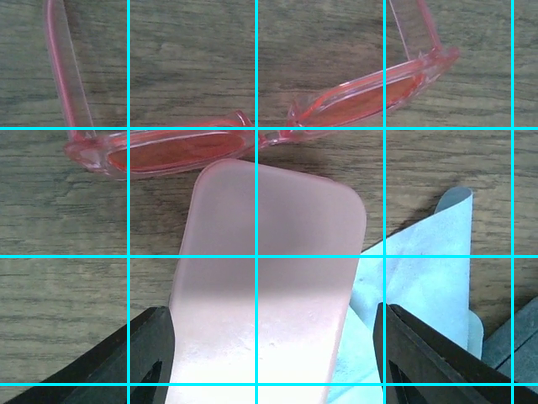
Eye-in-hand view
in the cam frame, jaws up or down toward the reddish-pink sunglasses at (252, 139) Shift up.
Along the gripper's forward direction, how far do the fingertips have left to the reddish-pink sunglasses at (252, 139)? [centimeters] 5.4 cm forward.
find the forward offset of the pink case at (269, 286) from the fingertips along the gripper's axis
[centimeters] Approx. 3.0 cm.
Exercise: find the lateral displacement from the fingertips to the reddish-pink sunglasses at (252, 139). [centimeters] 0.8 cm left, roughly.
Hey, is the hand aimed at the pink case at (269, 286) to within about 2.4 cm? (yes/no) Yes
